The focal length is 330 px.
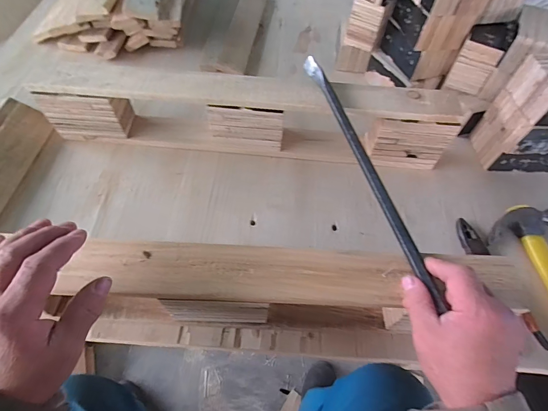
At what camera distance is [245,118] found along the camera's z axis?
1.747 feet

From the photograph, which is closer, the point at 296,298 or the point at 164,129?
the point at 296,298

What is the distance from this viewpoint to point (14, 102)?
2.002 feet

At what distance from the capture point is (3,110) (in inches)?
23.50

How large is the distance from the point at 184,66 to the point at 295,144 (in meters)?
0.33

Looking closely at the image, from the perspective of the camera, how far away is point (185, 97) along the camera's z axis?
502 millimetres

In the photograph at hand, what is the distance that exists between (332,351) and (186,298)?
209 millimetres

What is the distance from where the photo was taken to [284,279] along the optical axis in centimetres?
35.5

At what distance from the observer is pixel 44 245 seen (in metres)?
0.28

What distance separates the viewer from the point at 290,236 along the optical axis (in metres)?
0.51

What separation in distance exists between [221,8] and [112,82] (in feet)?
1.63

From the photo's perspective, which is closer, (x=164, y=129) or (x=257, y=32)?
(x=164, y=129)

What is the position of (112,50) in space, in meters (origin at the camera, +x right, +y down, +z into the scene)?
(-0.362, -0.347, 0.748)

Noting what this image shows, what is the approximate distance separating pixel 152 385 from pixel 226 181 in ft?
2.41

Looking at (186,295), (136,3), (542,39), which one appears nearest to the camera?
(186,295)

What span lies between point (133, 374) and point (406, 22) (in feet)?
3.64

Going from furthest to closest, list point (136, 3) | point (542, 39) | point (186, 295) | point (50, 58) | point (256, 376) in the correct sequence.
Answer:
point (256, 376) → point (50, 58) → point (136, 3) → point (542, 39) → point (186, 295)

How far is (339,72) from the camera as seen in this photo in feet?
2.53

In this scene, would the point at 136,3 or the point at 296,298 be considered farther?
the point at 136,3

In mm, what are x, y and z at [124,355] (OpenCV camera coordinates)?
(-467, 469, 1044)

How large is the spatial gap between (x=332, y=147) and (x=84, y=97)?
42.5 cm

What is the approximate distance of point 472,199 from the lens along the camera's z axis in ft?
1.86

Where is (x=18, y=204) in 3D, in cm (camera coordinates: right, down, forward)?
(-40.8, -0.2, 53.3)
